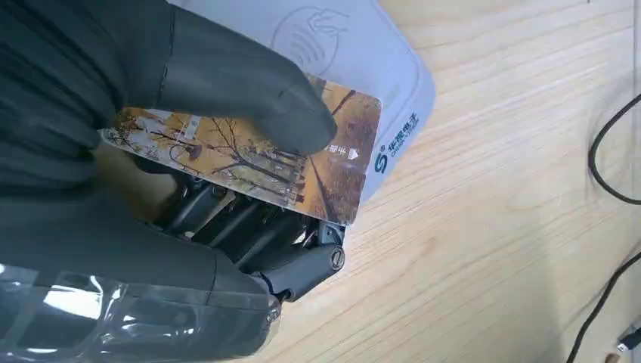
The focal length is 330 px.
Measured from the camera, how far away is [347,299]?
180 millimetres

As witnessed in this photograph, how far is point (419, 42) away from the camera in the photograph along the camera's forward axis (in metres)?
0.170

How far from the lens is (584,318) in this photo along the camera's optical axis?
0.888ft

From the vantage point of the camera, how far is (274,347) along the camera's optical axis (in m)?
0.168

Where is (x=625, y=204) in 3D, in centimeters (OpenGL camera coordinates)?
(25.0, -1.7, -26.6)

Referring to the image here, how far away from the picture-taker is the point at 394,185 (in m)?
0.179

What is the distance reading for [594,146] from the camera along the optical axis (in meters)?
0.238

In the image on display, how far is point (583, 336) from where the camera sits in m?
0.276

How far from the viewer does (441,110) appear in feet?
0.598

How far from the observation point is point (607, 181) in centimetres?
25.0

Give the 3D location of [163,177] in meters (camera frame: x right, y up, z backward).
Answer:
(-0.065, 0.003, -0.135)
